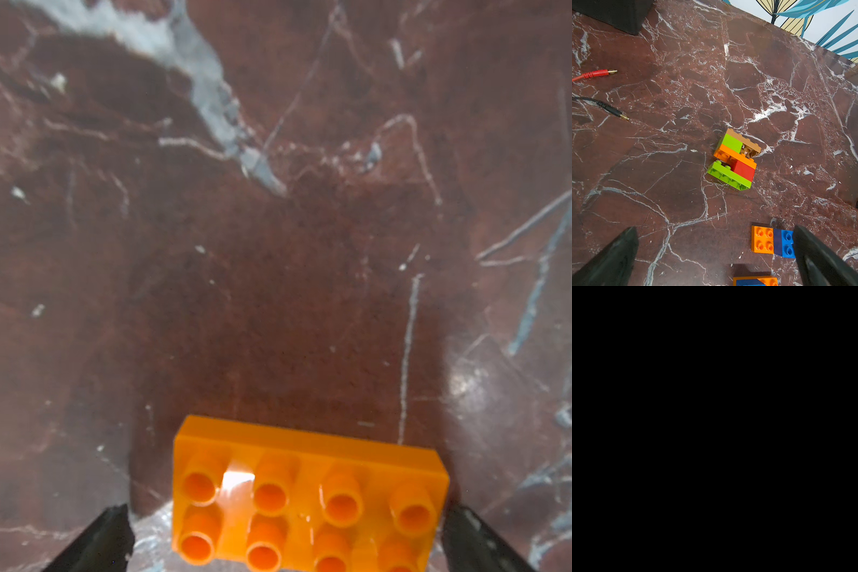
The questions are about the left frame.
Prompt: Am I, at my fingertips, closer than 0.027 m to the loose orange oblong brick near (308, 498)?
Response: yes

